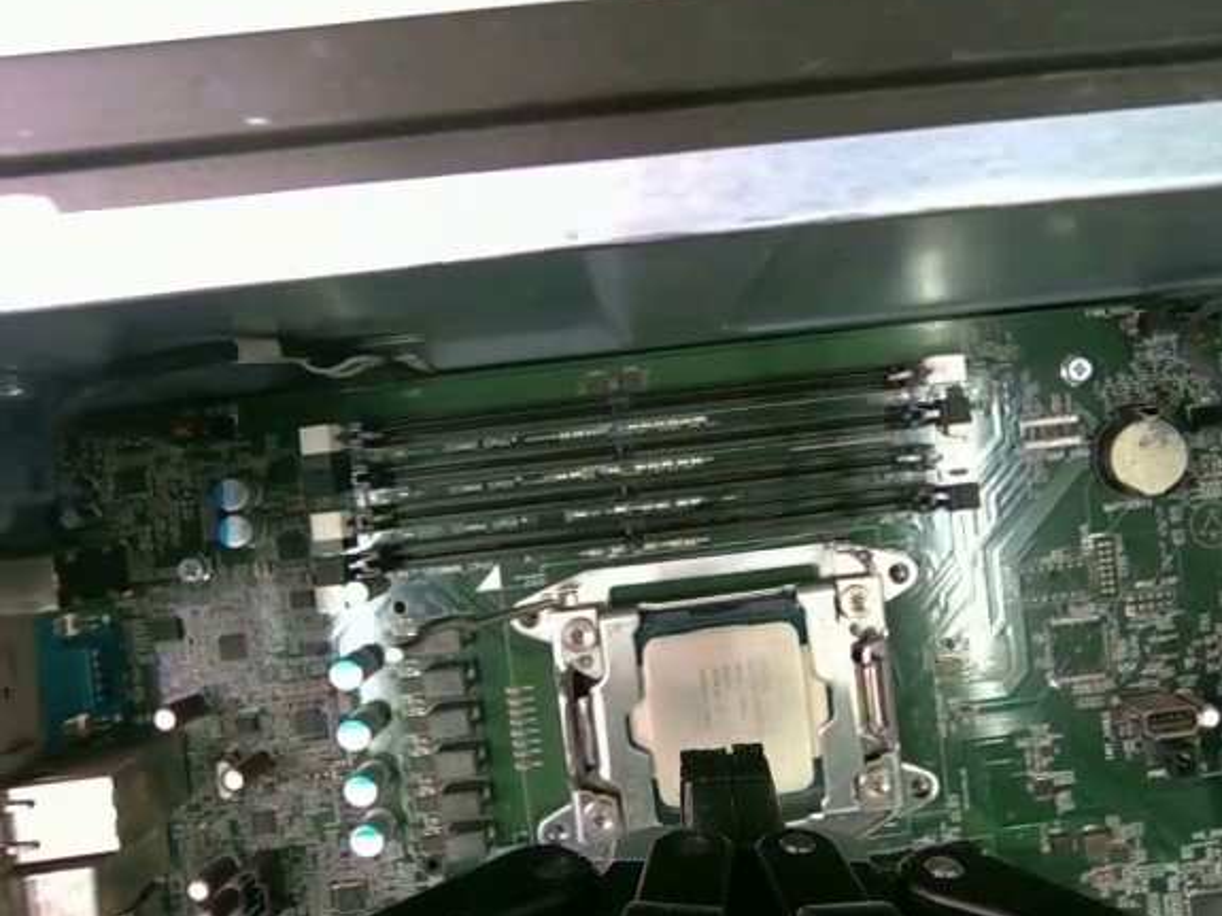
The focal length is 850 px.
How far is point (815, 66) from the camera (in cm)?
6.4
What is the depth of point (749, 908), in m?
0.109
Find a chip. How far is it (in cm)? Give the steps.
Pixel: (730, 683)
Edges: (631, 724), (826, 701)
Size in the image = √((826 − 631)² + (724 − 701)²) = 196 px
Real size ≈ 4.8 cm
Depth = focal length × real size / size in the image = 850 × 4.8 / 196 = 20.8 cm
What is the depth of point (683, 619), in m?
0.208
